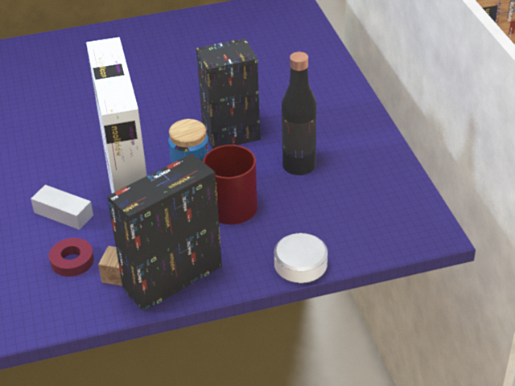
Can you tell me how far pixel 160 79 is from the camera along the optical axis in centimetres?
200.9

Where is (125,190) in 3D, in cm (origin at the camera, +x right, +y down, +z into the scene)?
(-19.3, -0.4, 144.8)

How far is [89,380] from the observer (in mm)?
2620

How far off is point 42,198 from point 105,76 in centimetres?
31.1

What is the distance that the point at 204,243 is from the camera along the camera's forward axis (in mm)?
1546

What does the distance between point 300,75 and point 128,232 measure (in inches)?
16.48

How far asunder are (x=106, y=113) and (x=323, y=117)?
0.594m

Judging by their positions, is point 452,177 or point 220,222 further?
point 452,177

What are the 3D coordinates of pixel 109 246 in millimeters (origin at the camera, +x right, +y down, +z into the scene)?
(-237, 85, 1587)

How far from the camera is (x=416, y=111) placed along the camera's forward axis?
6.686ft

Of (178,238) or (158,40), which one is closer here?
(178,238)

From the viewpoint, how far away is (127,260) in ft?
4.900

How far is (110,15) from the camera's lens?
217.5 centimetres

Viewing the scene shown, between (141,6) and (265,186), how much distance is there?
2.116 feet

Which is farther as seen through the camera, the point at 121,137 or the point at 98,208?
the point at 98,208

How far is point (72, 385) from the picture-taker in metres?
2.610

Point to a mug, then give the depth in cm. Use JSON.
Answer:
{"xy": [236, 189], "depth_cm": 163.0}

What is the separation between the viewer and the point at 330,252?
5.330ft
